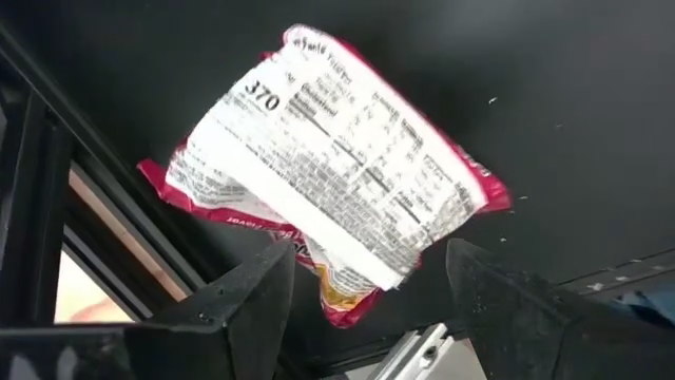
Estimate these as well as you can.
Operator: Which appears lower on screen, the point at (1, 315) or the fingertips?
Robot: the point at (1, 315)
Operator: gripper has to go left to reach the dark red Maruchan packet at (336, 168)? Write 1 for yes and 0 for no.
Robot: 1
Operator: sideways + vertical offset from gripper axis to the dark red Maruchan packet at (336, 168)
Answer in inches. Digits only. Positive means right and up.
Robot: -0.4, 1.0
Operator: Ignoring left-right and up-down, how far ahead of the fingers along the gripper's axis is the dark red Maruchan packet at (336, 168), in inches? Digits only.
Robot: 0.3
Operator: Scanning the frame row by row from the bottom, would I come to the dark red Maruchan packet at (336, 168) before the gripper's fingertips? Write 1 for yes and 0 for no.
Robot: 0
